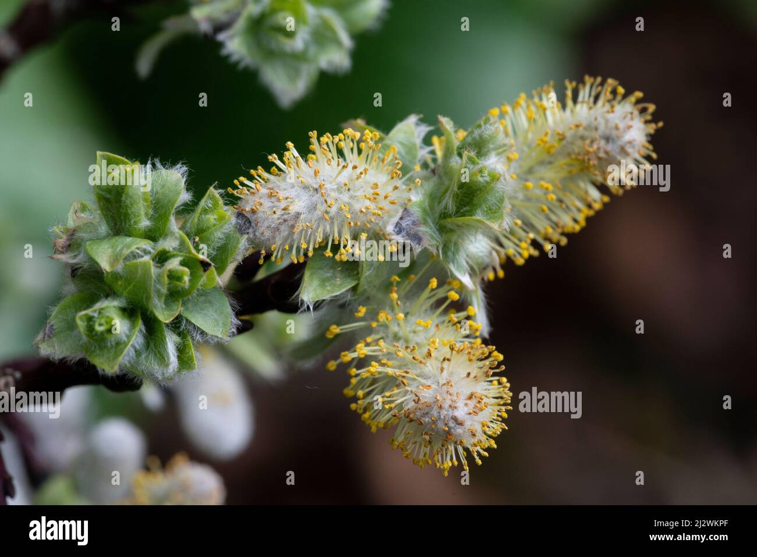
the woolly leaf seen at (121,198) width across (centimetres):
0.7
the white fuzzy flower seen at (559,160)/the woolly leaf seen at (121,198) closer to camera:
woolly leaf
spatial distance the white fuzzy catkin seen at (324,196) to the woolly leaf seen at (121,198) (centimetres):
2.6
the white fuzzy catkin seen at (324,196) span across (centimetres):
1.7
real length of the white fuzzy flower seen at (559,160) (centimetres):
3.5
